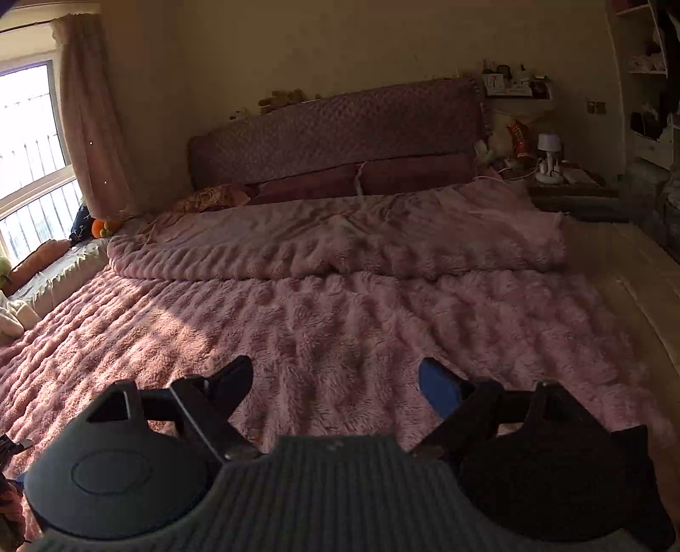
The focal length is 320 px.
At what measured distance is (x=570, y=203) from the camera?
771mm

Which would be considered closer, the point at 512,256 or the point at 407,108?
the point at 512,256

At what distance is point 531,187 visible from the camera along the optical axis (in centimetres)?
86.0

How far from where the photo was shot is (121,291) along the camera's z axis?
102.9 centimetres

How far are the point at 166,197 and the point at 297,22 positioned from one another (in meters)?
1.513

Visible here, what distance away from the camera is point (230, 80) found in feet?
6.274

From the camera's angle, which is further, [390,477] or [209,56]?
[209,56]

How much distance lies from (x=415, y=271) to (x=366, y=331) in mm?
193

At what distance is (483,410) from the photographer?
0.072 meters

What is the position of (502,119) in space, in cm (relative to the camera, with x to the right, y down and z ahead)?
(91.7, -91.1, 140.9)

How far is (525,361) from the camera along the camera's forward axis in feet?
1.223

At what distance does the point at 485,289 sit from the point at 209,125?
2393 millimetres

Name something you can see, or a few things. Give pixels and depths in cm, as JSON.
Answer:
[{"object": "padded mauve headboard", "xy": [336, 136], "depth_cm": 175.7}, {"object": "rumpled pink duvet", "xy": [340, 238], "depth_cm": 74.5}]

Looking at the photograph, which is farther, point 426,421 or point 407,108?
point 407,108

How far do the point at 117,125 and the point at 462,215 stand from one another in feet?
6.393

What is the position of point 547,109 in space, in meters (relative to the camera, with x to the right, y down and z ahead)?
(1.192, -0.986, 1.295)

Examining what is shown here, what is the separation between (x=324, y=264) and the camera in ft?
2.456

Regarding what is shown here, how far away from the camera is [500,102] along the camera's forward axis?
140.0cm
